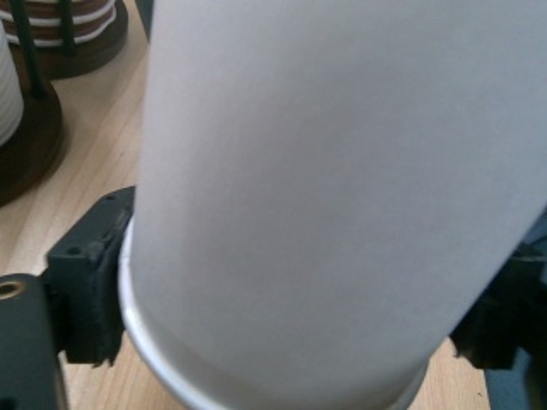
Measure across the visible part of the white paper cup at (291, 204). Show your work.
Actual size: about 6.4 cm
Edges: (135, 204), (546, 204)
Apparent size = 546 - 135 = 411 px
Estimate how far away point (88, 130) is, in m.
0.211
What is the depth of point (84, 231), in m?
0.078
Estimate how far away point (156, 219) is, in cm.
6.4
